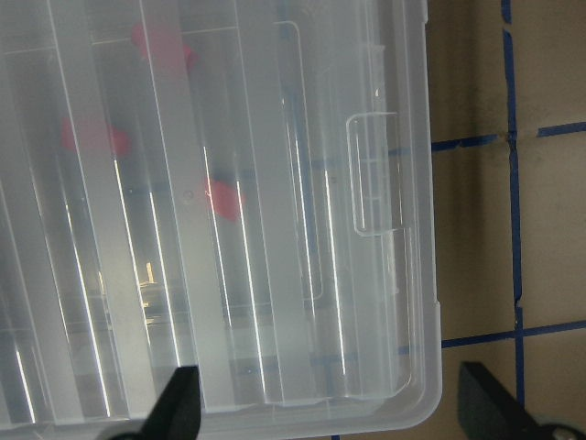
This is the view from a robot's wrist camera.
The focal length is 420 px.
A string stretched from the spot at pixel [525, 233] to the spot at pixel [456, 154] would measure 127 mm.
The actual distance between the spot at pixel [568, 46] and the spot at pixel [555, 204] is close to 175 mm.
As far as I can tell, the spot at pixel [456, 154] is 477 mm from the camera.
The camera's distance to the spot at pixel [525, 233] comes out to 496 mm.
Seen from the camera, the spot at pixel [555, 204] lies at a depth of 491 mm.
